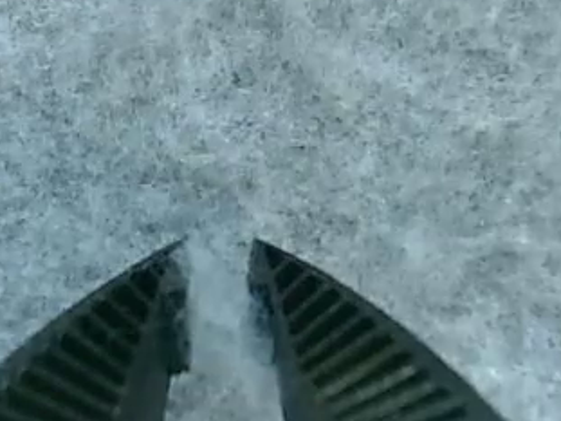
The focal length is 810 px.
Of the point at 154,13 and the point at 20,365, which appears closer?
the point at 20,365

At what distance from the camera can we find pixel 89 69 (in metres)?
0.139

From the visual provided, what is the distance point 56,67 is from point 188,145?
1.07 inches

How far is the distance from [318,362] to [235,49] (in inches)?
2.27

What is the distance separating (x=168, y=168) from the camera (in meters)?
0.138

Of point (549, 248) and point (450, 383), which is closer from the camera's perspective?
point (450, 383)

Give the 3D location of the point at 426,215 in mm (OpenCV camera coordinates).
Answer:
(24, 1, 137)

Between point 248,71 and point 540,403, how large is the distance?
0.072 metres

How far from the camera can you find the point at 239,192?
13.7 cm

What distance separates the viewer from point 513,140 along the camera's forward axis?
139 millimetres

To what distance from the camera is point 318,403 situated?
10.3cm

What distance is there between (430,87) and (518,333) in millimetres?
43

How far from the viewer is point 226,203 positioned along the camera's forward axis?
13.7 cm

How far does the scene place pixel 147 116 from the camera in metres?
0.138

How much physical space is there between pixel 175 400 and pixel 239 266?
0.024 meters

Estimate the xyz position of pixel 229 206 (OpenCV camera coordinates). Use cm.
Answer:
(-0.9, -0.1, 13.7)

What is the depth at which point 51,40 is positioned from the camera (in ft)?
0.458

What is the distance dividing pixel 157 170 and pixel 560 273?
0.224 ft

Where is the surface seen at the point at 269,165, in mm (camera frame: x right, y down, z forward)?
(-2, -8, 138)

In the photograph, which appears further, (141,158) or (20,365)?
(141,158)

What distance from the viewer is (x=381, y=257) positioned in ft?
0.448
